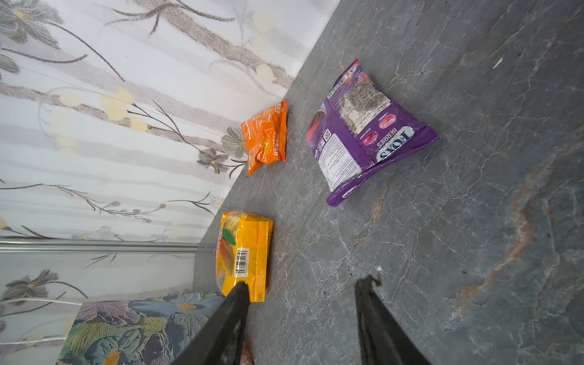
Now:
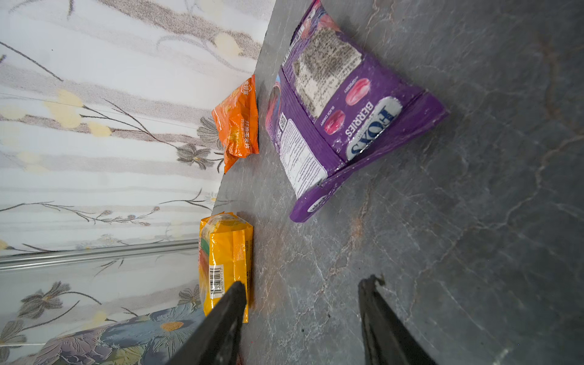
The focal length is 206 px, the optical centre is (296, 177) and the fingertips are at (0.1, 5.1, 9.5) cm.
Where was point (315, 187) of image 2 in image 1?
[350, 179]
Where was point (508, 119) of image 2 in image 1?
[468, 143]
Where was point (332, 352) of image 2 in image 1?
[352, 299]
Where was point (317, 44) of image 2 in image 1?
[359, 89]
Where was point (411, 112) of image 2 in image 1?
[419, 136]
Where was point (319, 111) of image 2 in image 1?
[359, 130]
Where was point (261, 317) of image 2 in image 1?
[277, 296]
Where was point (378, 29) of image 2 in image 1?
[398, 87]
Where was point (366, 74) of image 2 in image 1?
[393, 112]
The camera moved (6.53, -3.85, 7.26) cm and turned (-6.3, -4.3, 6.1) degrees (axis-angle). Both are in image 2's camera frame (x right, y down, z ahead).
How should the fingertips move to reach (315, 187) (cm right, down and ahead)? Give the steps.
Same point in image 1: (350, 179)
Lens distortion: small
Corrected for the turn = (350, 179) rotated by (6.3, 4.3, -6.1) degrees = (366, 149)
Shift in x = 366 - 315 = 51 px
Pixels from centre = 366 - 296 = 70 px
Depth = (focal length · move right - pixels from centre · move ahead) / shift = (206 · 6.53 - 70 · 7.26) / 51 = (1345.18 - 508.2) / 51 = 836.98 / 51 = 16.4 cm
Right of the camera = (x - centre x) · depth / focal length = (315 - 296) · 16.4 / 206 = 1.5 cm
Down from the camera = (y - centre y) · depth / focal length = (187 - 177) · 16.4 / 206 = 0.8 cm
Offset = (right, down, depth) - fingertips = (1.5, 0.8, 16.4) - (0.1, 5.1, 9.5) = (1.4, -4.3, 6.9) cm
If I closed now, would that point be between the fingertips? no
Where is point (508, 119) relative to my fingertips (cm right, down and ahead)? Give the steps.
Same point in image 1: (468, 143)
Lens distortion: small
Corrected for the turn = (468, 143) rotated by (6.3, 4.3, -6.1) degrees = (496, 95)
Shift in y = 95 - 119 = -24 px
Pixels from centre = 95 - 177 = -82 px
Depth = (focal length · move down - pixels from centre · move ahead) / shift = (206 · (-3.85) - (-82) · 7.26) / (-24) = (-793.1 - (-595.32)) / (-24) = -197.78 / (-24) = 8.2 cm
Right of the camera ≈ 8.4 cm
Down from the camera ≈ -2.1 cm
Offset = (right, down, depth) - fingertips = (8.4, -2.1, 8.2) - (0.1, 5.1, 9.5) = (8.3, -7.2, -1.3) cm
If I closed now, would that point be between the fingertips? no
